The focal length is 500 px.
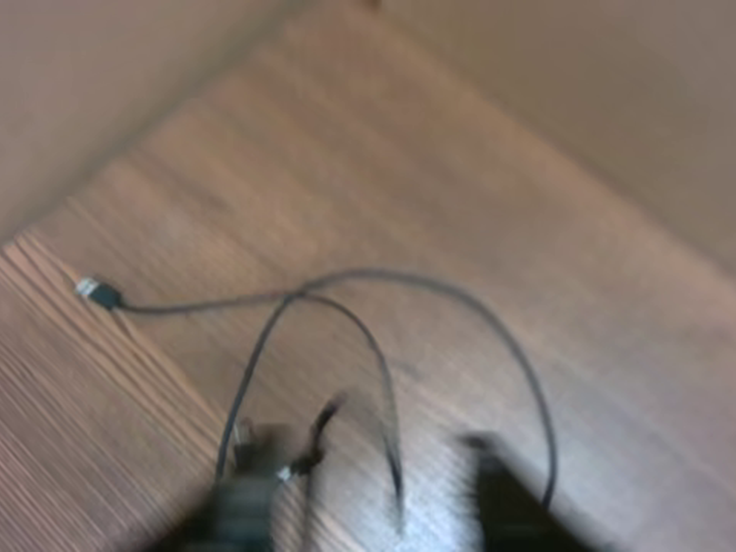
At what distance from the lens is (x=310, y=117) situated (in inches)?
18.37

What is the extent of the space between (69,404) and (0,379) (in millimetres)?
57

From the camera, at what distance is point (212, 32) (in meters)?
0.448

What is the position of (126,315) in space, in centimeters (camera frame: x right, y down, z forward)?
(-19.1, 3.1, 40.0)

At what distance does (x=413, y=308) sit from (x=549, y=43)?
9.60 inches

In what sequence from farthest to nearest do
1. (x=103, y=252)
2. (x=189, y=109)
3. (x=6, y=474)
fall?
(x=189, y=109) → (x=103, y=252) → (x=6, y=474)

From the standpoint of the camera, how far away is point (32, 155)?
15.34 inches

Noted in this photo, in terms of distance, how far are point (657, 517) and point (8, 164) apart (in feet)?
1.829

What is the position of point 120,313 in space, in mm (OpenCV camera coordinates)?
(-196, 30, 400)

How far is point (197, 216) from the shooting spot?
1.409ft

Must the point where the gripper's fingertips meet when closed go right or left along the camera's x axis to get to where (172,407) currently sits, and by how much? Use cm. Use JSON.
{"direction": "left", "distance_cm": 14.9}

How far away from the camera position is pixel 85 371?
385 mm

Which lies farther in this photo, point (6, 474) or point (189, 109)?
point (189, 109)

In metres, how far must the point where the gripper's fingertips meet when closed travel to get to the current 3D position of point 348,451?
0.296

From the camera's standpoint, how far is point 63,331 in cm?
39.4

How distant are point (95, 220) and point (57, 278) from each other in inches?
2.22

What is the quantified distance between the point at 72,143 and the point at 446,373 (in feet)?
1.168

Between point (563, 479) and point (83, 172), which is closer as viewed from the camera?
point (563, 479)

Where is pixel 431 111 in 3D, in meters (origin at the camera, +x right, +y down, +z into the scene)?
(0.061, -0.158, 0.476)

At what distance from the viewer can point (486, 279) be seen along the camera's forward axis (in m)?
0.423

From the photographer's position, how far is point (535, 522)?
0.061 metres

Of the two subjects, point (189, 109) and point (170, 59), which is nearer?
point (170, 59)

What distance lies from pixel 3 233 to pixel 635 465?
21.22 inches

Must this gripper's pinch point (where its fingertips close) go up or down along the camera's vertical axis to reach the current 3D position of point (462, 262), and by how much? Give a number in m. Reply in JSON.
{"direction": "up", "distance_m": 0.045}

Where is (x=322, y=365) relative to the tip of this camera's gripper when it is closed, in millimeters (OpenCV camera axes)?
(-37, 37, 299)

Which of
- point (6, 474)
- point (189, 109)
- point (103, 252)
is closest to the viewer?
point (6, 474)

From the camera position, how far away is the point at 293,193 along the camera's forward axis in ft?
1.446
